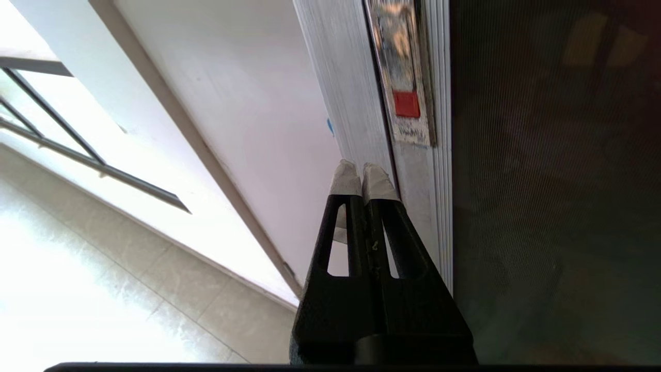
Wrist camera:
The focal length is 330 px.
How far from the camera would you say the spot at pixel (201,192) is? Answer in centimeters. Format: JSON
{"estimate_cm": 103.6}
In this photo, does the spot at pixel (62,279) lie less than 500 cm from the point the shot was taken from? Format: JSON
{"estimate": true}
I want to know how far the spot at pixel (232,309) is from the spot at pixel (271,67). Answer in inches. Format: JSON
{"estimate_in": 60.9}
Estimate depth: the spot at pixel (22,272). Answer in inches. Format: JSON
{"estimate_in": 96.0}
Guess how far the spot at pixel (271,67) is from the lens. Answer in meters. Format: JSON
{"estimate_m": 0.521}
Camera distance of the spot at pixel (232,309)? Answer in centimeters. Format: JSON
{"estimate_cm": 175.6}
